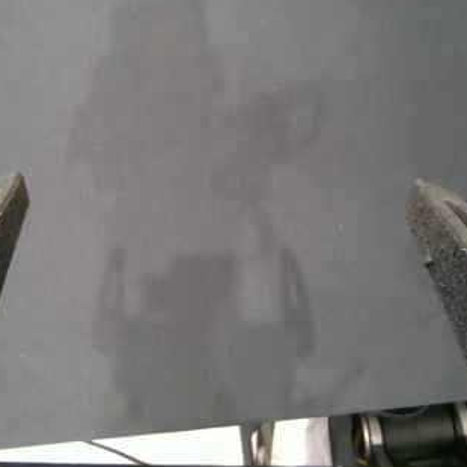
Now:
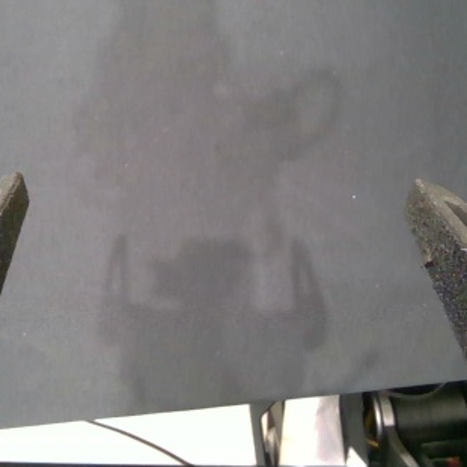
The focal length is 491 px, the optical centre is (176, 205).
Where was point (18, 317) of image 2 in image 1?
[17, 339]
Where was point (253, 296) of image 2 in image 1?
[245, 319]
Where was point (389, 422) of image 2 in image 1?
[377, 440]
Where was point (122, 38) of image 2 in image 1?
[121, 71]
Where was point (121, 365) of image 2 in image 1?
[116, 386]
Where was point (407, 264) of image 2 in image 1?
[391, 290]
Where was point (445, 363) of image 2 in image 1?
[427, 386]
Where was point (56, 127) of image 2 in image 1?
[56, 155]
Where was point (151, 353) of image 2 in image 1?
[146, 375]
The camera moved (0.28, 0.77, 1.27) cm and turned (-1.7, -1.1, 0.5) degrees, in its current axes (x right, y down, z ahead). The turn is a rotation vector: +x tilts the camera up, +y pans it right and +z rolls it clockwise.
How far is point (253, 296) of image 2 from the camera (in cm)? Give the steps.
In image 1: (245, 319)
Lens distortion: small
Corrected for the turn = (245, 319) rotated by (1.7, 1.1, -0.5) degrees = (255, 303)
Disparity in y = 303 - 296 = 7 px, too small to triangulate
Estimated depth: about 29.4 cm
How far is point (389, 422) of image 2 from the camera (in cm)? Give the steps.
In image 1: (377, 440)
Lens distortion: small
Corrected for the turn = (377, 440) rotated by (1.7, 1.1, -0.5) degrees = (387, 422)
Disparity in x = 387 - 389 = -2 px, too small to triangulate
Estimated depth: about 79.9 cm
